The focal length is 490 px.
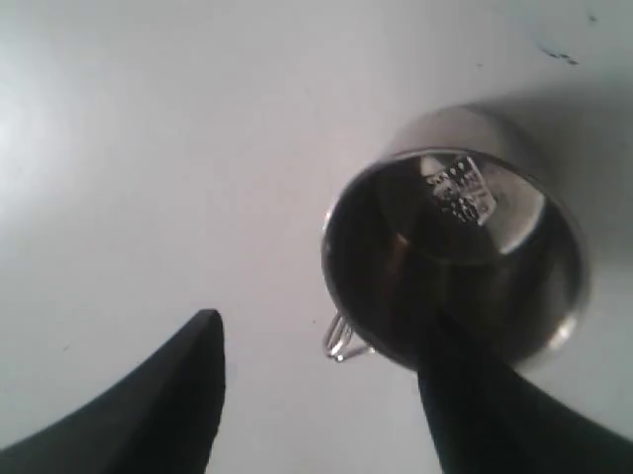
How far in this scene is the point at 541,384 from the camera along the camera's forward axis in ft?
0.82

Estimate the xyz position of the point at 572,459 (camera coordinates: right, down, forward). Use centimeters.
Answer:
(3.2, 3.1, 6.1)

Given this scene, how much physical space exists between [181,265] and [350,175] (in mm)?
129

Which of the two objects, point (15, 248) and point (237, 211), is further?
point (15, 248)

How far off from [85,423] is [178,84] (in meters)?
0.22

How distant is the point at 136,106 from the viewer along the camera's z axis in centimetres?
28.0

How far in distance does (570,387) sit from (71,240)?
1.021ft

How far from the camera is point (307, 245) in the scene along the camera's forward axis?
273 mm

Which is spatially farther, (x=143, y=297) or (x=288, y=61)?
(x=143, y=297)

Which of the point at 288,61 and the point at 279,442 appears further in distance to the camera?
the point at 279,442

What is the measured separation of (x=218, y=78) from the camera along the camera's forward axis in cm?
25.7

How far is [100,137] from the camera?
0.30m

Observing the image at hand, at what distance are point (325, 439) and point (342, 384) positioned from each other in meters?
0.05

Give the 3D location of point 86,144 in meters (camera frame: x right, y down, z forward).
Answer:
(-0.140, -0.043, 0.300)

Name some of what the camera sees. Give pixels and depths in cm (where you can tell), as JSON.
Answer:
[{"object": "wire handle", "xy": [341, 342]}, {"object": "mug", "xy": [456, 246], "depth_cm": 23.9}]

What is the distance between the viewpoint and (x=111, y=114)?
28.7cm

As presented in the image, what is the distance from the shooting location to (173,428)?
8.2 cm

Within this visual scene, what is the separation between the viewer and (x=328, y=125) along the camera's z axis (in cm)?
24.6
